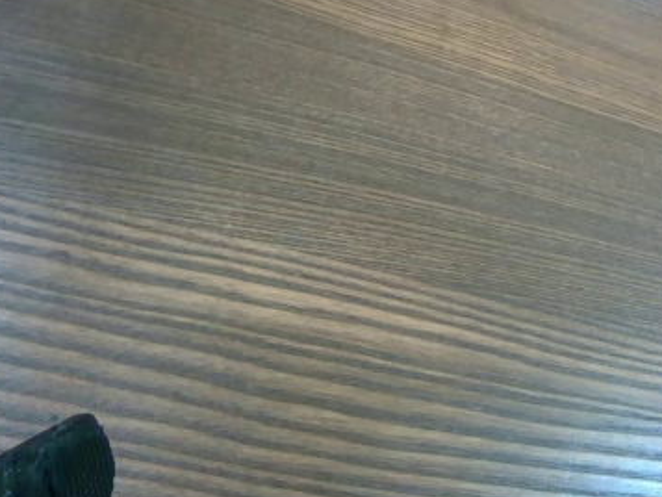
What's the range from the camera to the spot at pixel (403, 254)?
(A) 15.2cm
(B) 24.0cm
B
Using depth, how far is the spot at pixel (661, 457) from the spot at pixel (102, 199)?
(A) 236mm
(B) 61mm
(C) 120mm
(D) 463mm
A
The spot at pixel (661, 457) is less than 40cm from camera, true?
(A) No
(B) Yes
B
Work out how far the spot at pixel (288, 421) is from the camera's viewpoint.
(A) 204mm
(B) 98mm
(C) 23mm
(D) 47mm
A
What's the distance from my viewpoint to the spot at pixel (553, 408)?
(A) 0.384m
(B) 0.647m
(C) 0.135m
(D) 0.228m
D
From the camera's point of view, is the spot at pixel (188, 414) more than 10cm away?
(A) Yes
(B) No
A
